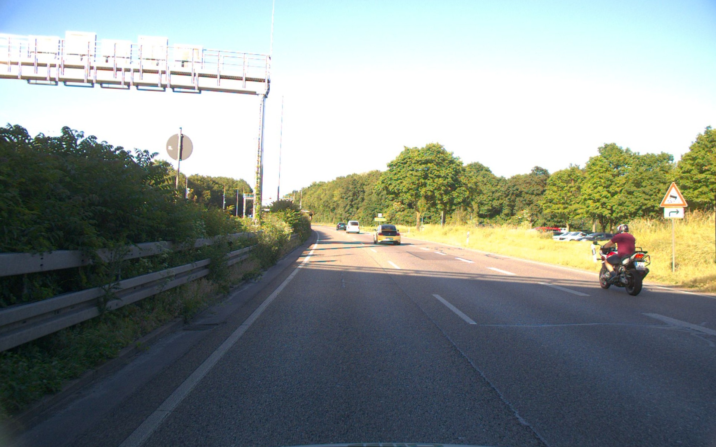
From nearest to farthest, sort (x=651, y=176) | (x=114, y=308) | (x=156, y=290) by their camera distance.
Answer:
(x=114, y=308)
(x=156, y=290)
(x=651, y=176)

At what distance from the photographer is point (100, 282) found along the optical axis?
287 inches

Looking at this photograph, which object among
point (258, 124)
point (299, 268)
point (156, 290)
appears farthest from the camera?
point (258, 124)

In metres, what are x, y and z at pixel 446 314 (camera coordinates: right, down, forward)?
(1.40, 1.53, 10.16)

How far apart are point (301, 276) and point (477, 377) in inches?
437

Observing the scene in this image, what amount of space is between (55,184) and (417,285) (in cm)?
987

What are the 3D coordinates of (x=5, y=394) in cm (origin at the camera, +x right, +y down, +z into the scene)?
(-259, 121, 436)

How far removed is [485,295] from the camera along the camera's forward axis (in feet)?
43.3

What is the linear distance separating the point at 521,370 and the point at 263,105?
2542 centimetres

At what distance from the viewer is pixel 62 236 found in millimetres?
6443

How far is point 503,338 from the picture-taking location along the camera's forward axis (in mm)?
8104

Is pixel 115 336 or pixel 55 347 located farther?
pixel 115 336

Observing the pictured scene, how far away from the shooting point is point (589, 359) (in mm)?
6920

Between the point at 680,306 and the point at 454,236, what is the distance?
43316mm

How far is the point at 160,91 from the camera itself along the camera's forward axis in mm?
30529

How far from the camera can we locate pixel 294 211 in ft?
137

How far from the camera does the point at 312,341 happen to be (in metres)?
7.73

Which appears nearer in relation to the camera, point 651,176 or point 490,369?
point 490,369

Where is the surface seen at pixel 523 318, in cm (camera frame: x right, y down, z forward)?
(262, 154, 987)

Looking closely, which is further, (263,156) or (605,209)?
(605,209)

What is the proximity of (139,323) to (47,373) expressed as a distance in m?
2.66

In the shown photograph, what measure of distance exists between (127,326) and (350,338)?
109 inches

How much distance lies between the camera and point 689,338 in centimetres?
848
